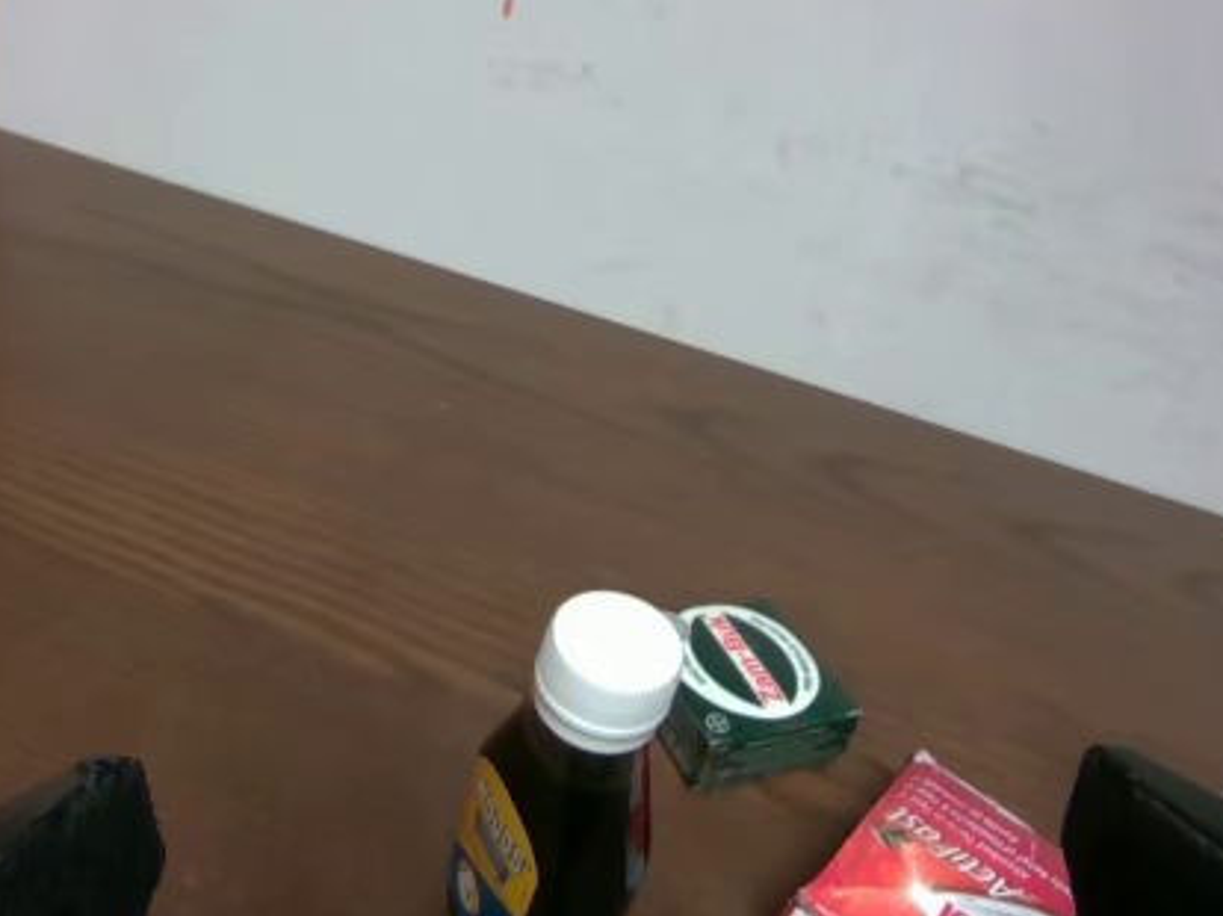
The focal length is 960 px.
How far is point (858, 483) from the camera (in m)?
0.521
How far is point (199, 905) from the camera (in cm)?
24.7
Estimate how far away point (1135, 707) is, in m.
0.411
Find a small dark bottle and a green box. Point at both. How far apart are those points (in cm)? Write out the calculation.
Small dark bottle: pixel (553, 825), depth: about 20.7 cm
Green box: pixel (763, 719), depth: about 31.4 cm
Difference in the image plane: about 6.5 cm
Depth difference = 31.4 - 20.7 = 10.7 cm
Total distance = sqrt(difference in the image plane^2 + depth difference^2) = sqrt(6.5^2 + 10.7^2) = 12.5 cm
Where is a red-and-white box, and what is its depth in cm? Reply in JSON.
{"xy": [932, 911], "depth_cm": 25.5}
